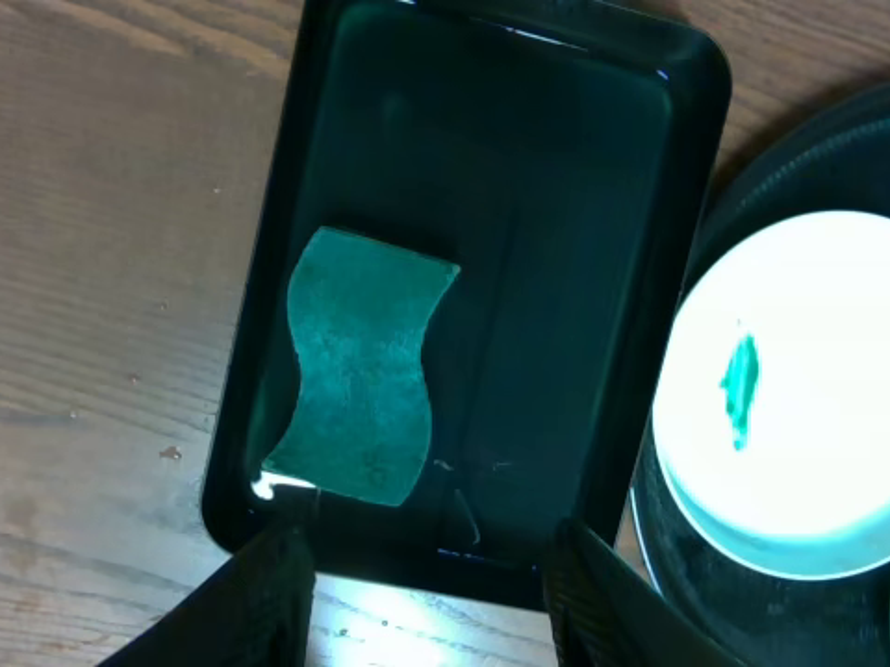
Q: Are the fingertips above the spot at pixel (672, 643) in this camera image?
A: Yes
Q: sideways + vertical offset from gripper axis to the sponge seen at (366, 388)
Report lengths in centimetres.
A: Left: 2.8 centimetres; down: 6.9 centimetres
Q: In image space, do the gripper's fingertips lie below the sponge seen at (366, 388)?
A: Yes
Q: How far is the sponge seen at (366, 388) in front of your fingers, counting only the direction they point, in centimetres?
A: 16.2 centimetres
